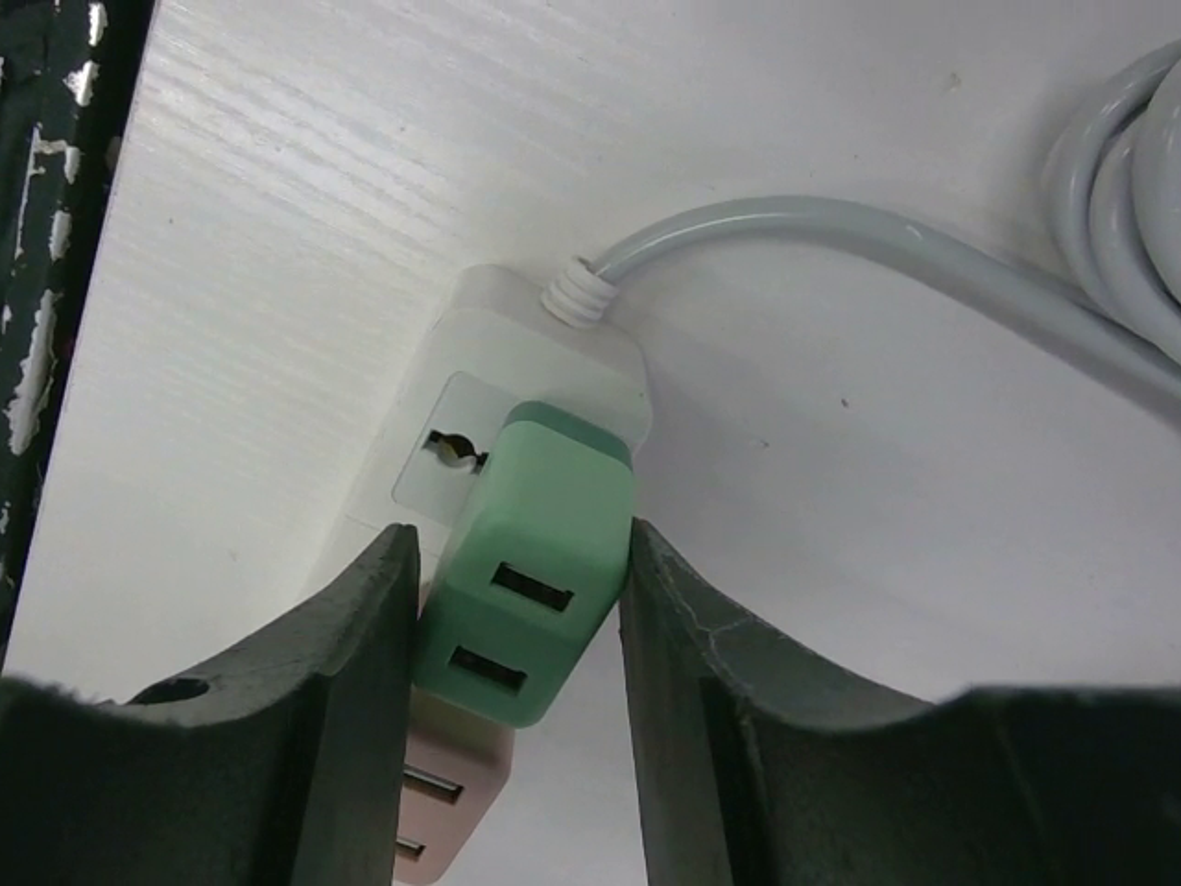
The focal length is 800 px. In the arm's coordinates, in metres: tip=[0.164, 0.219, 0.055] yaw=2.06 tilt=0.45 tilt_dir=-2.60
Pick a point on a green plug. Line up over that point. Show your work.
Green plug: at (532, 567)
Going straight down, the gripper lands at: (517, 535)
Gap right in the picture ≈ 0.003 m
Gap up in the picture ≈ 0.010 m, ignoring height (the point only appears below the landing spot because of the viewpoint)
Picture right, in the arm's axes = (cos(yaw), sin(yaw)) = (cos(2.06), sin(2.06)) = (-0.470, 0.883)
Picture up, in the arm's axes = (-sin(yaw), cos(yaw)) = (-0.883, -0.470)
Move = gap right × picture right + gap up × picture up = 0.003 × (-0.470, 0.883) + 0.010 × (-0.883, -0.470) = (-0.010, -0.002) m
Target = tip + move = (0.164, 0.219) + (-0.010, -0.002) = (0.154, 0.217) m
Distance to move = √((-0.010)² + (-0.002)²) = 0.010 m
Already lined up (within 0.02 m)? 0.010 < 0.02, so yes
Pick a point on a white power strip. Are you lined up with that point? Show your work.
White power strip: at (499, 359)
Going straight down, the gripper lands at: (517, 535)
Gap right in the picture ≈ -0.004 m
Gap up in the picture ≈ 0.027 m
Picture right, in the arm's axes = (cos(yaw), sin(yaw)) = (cos(2.06), sin(2.06)) = (-0.470, 0.883)
Picture up, in the arm's axes = (-sin(yaw), cos(yaw)) = (-0.883, -0.470)
Move = gap right × picture right + gap up × picture up = -0.004 × (-0.470, 0.883) + 0.027 × (-0.883, -0.470) = (-0.022, -0.016) m
Target = tip + move = (0.164, 0.219) + (-0.022, -0.016) = (0.142, 0.203) m
Distance to move = √((-0.022)² + (-0.016)²) = 0.027 m
Lined up (within 0.02 m)? 0.027 ≥ 0.02, so no
